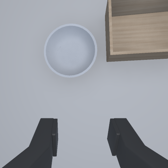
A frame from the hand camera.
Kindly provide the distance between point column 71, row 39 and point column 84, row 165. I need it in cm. That's roughly 19.4 centimetres.
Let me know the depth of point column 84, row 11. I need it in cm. Maybe 22.7 centimetres.
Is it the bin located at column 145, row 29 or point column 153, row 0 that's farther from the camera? It would be the bin located at column 145, row 29.
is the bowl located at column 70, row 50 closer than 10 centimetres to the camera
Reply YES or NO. NO
